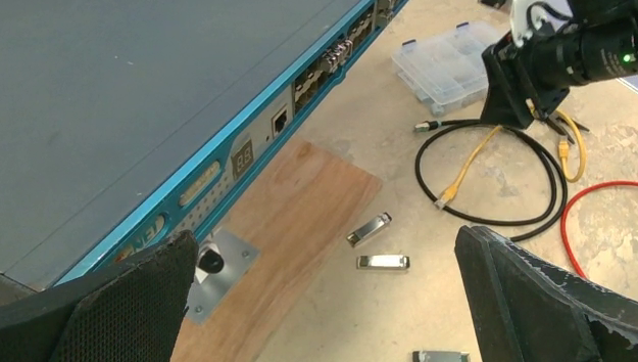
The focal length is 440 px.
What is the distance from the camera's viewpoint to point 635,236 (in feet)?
1.738

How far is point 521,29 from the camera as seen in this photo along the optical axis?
16.84 inches

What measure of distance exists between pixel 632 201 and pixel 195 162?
0.614 metres

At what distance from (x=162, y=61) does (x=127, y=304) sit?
0.522ft

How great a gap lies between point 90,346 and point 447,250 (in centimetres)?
48.1

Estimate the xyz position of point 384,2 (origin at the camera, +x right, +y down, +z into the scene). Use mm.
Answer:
(50, -135, 324)

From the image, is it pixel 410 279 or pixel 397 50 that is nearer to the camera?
pixel 410 279

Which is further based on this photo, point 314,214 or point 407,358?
point 314,214

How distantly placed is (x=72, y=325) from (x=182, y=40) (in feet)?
0.641

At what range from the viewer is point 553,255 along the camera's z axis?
0.517m

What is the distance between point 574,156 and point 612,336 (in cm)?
64.3

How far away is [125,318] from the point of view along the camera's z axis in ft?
0.334

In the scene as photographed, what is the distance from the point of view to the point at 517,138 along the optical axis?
0.633 m

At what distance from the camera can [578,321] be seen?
7.5 centimetres

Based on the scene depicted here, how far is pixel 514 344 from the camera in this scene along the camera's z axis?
0.333ft

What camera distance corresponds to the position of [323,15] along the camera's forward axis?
0.900 ft

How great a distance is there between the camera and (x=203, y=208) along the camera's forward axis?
0.191 metres

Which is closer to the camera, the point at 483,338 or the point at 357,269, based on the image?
the point at 483,338

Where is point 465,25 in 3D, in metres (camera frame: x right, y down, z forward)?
(0.258, -0.273, 0.738)

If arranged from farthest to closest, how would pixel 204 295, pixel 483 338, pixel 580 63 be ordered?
pixel 204 295, pixel 580 63, pixel 483 338

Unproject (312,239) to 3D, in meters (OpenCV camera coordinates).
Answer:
(-0.006, 0.068, 0.521)

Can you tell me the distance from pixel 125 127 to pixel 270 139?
7.0cm

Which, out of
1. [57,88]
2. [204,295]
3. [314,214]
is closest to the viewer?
[57,88]
